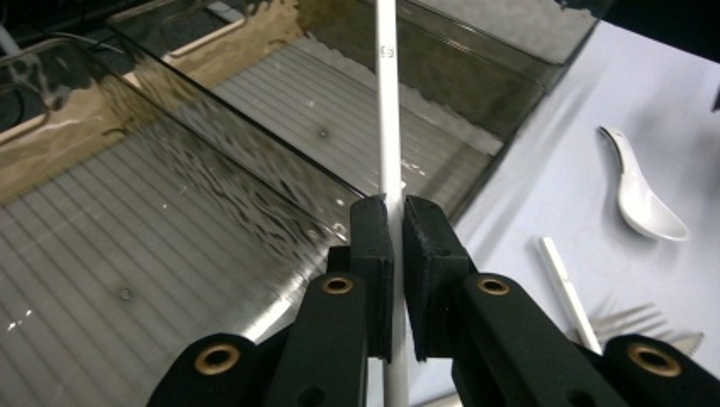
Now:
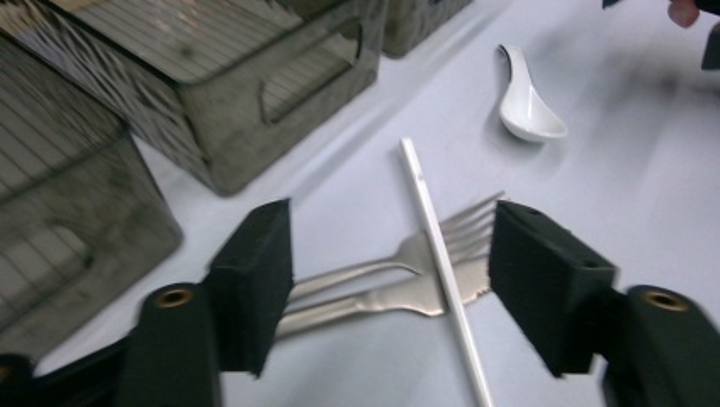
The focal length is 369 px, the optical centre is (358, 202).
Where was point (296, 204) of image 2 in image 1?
hidden
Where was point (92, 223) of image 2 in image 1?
hidden
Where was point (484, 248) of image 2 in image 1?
hidden
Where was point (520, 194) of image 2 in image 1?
[647, 289]
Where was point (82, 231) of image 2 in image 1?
hidden
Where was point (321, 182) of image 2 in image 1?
hidden
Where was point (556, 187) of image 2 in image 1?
[677, 283]
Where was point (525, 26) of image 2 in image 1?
[618, 103]
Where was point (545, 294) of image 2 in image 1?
on the gripper
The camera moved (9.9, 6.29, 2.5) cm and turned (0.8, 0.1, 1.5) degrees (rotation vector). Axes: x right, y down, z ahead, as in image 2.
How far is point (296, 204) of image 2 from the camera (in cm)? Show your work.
Same point in image 1: hidden, so can't triangulate
Depth by eye ~ 20.5 cm
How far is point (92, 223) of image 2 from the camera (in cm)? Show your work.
Same point in image 1: hidden, so can't triangulate
Depth by eye ~ 13.5 cm
